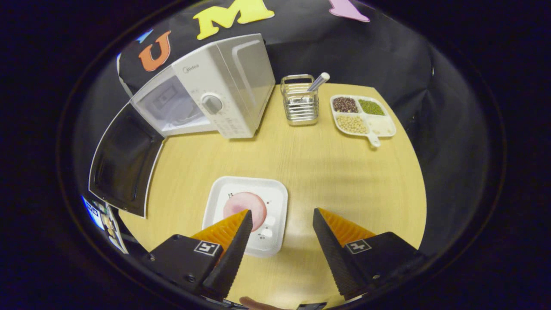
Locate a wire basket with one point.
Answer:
[299,101]

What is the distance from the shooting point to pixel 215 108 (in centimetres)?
20.4

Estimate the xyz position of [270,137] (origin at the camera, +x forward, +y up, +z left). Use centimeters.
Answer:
(30.2, 5.3, 1.3)

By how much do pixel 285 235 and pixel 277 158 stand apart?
160mm

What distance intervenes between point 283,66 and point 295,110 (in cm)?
32.4

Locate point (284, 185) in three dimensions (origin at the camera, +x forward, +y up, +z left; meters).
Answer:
(0.236, -0.055, -0.015)

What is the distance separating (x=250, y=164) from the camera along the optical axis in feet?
0.90

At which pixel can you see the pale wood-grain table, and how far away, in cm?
(344, 172), 22.3 cm

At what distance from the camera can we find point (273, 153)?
27.6 cm

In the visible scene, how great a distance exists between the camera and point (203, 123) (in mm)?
322

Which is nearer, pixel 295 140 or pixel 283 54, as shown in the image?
pixel 295 140

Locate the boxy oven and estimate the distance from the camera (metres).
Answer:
(206, 97), 0.181 metres

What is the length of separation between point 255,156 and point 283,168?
66mm

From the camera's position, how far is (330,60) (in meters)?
0.37

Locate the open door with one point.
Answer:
(125, 161)

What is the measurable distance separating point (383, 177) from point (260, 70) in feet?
1.29

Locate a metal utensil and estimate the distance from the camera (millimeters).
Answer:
[318,81], 182 millimeters

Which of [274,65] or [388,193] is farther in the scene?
[274,65]

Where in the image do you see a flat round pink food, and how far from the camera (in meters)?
(245, 205), 0.221 meters

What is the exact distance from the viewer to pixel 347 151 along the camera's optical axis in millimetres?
241

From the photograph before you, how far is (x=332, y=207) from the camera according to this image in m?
0.20

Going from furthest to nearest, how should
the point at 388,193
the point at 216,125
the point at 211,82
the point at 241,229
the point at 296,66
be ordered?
the point at 296,66, the point at 216,125, the point at 388,193, the point at 211,82, the point at 241,229

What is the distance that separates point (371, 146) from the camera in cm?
23.2
